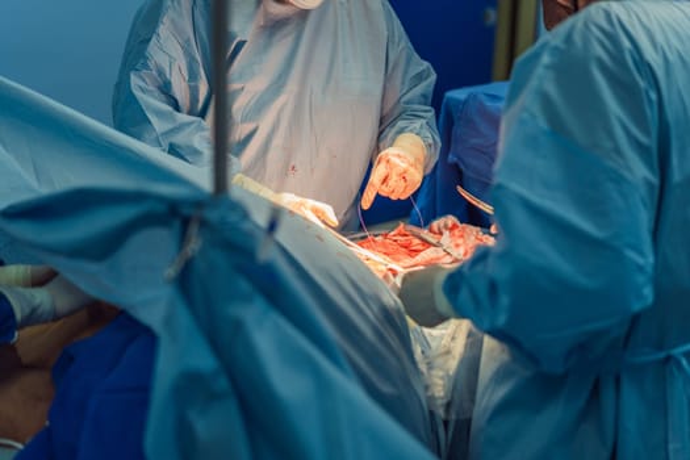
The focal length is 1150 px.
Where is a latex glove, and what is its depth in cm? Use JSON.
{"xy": [291, 201], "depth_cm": 247.2}
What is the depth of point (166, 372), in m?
1.63
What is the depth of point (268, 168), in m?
2.73
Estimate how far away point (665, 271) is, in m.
1.88
